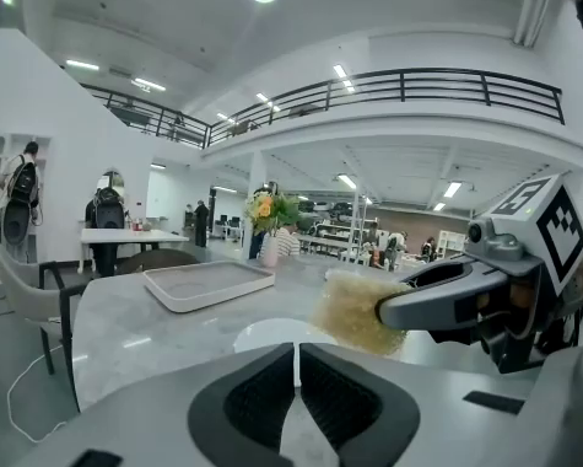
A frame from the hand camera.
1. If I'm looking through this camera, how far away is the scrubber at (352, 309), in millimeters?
The scrubber at (352, 309) sits about 140 mm away.
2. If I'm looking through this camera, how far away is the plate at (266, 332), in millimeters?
The plate at (266, 332) sits about 279 mm away.
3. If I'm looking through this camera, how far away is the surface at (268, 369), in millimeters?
The surface at (268, 369) sits about 75 mm away.
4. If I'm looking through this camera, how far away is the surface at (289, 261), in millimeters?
The surface at (289, 261) sits about 908 mm away.
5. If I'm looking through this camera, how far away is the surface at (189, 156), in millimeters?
The surface at (189, 156) sits about 4806 mm away.
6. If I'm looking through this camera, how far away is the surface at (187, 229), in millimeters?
The surface at (187, 229) sits about 5312 mm away.
